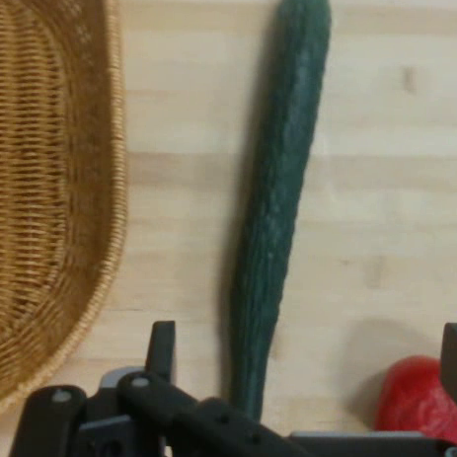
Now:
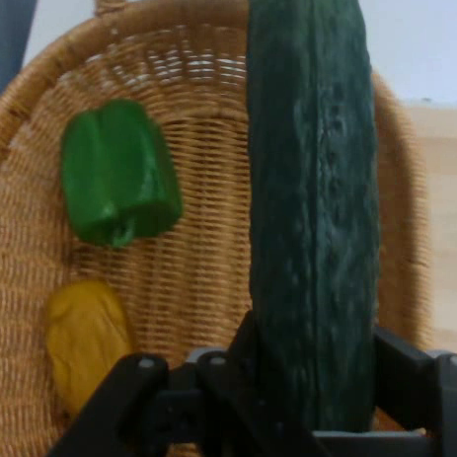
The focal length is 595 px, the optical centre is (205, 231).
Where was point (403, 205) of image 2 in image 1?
[99, 28]
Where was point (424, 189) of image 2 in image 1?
[112, 9]
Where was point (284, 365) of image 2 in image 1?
out of view
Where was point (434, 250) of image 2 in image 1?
[152, 92]
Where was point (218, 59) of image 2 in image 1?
out of view
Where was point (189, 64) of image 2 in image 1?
out of view
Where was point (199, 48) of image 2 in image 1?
out of view
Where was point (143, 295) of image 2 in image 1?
out of view
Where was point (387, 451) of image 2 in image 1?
on the gripper
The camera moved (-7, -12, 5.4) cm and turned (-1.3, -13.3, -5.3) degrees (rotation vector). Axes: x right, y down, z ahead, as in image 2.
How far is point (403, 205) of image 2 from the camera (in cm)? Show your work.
Same point in image 1: (99, 28)
Lens distortion: small
With the camera's turn undone = (99, 28) rotated by (1.3, 13.3, 5.3) degrees = (258, 12)
Shift in y = 12 - 205 = -193 px
Pixels from centre = 12 - 231 = -219 px
Depth = (focal length * move down - pixels from centre * move ahead) / shift = (595 * (-12) - (-219) * 5.4) / (-193) = (-7140 - (-1182.6)) / (-193) = -5957.4 / (-193) = 30.9 cm
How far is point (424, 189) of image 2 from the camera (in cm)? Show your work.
Same point in image 1: (112, 9)
Lens distortion: small
With the camera's turn undone = (112, 9) rotated by (1.3, 13.3, 5.3) degrees = (272, -7)
Shift in y = -7 - 189 = -196 px
Pixels from centre = -7 - 231 = -238 px
Depth = (focal length * move down - pixels from centre * move ahead) / shift = (595 * (-12) - (-238) * 5.4) / (-196) = (-7140 - (-1285.2)) / (-196) = -5854.8 / (-196) = 29.9 cm
